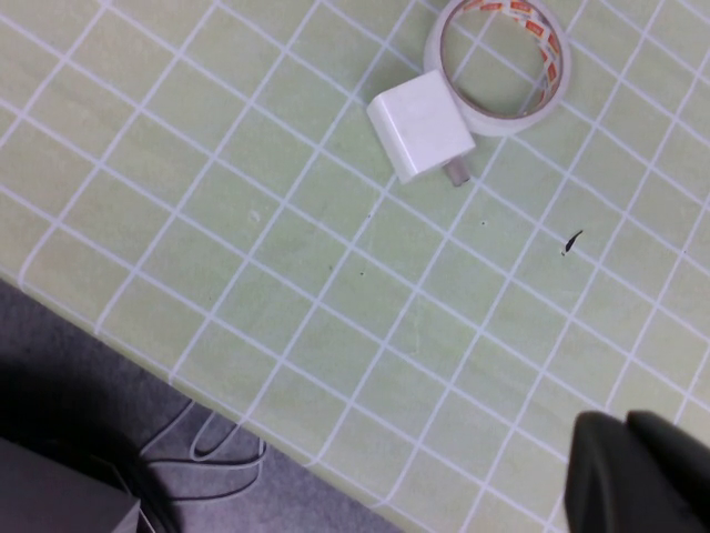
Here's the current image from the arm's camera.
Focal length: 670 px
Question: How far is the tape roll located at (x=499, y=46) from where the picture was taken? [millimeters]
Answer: 455 mm

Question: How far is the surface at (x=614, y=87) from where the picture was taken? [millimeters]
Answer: 471 mm

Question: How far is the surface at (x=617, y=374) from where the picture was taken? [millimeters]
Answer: 447 mm

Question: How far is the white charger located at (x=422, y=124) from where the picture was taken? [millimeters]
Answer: 404 mm

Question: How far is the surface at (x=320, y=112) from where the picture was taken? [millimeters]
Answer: 420 mm

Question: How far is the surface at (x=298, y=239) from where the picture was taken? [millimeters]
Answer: 408 mm

